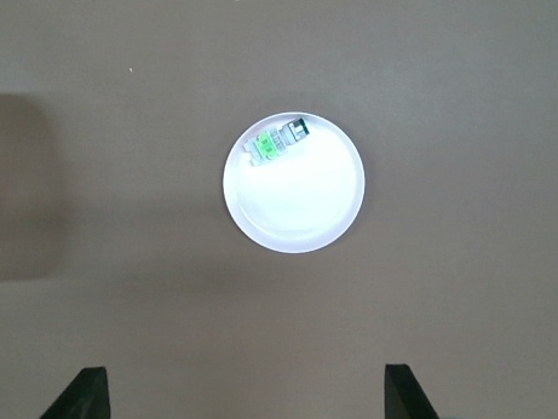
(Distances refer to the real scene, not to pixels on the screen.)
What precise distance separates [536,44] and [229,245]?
480 mm

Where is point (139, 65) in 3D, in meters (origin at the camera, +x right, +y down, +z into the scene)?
(-0.184, -0.189, 0.613)

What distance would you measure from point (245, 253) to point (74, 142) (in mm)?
276

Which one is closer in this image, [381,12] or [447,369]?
[381,12]

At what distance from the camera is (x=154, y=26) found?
605 millimetres

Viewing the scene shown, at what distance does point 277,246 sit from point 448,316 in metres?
0.258

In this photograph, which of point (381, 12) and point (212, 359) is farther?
point (212, 359)

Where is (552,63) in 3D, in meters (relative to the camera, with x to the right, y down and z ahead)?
(0.353, -0.188, 0.599)

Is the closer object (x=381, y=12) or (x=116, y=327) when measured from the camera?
(x=381, y=12)

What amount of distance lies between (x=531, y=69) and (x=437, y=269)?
11.35 inches

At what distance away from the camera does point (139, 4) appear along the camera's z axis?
60.1cm

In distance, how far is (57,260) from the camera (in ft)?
2.143

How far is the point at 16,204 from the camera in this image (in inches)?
25.31

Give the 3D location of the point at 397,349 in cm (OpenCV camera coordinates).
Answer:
(16.6, 19.6, 65.9)

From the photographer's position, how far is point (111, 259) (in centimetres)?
65.1

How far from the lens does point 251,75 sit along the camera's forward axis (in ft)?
2.005

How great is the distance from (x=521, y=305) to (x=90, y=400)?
2.123 ft

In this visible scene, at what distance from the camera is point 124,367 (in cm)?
67.3

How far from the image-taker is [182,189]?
2.083ft

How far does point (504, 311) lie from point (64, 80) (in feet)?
2.215

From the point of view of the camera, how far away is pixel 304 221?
63.4 centimetres
